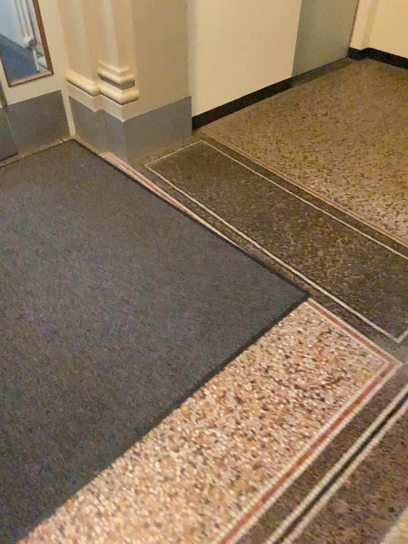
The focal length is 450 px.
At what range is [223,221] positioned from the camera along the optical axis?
2438 millimetres

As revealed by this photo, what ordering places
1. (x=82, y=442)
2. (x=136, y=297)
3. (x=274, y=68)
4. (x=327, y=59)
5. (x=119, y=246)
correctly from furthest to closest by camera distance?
(x=327, y=59)
(x=274, y=68)
(x=119, y=246)
(x=136, y=297)
(x=82, y=442)

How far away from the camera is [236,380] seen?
1.73m

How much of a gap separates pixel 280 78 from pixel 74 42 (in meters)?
1.61

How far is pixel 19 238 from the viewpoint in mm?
2321

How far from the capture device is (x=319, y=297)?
2.04 meters

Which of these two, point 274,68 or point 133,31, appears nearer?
point 133,31

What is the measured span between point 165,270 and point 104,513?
42.2 inches

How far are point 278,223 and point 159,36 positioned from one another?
4.16 ft

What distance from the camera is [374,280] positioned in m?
2.10

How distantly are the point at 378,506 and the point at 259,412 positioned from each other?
0.47 m

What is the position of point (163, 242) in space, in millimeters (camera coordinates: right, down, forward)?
(-205, -150, 2301)

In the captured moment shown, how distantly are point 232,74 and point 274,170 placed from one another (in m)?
0.87

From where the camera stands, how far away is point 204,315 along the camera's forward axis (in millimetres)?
1954

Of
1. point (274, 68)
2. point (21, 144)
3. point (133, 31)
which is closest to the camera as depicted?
point (133, 31)

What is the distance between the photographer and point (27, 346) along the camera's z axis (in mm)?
1828

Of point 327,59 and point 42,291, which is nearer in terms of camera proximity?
point 42,291

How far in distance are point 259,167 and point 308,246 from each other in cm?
77

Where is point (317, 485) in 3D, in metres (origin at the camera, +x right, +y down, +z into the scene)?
(0.36, 0.68, 1.46)

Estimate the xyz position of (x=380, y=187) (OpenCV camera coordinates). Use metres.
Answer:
(1.05, -0.50, 2.68)

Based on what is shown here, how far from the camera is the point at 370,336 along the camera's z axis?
187 cm

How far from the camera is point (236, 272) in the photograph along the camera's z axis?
2145mm

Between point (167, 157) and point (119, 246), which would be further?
point (167, 157)
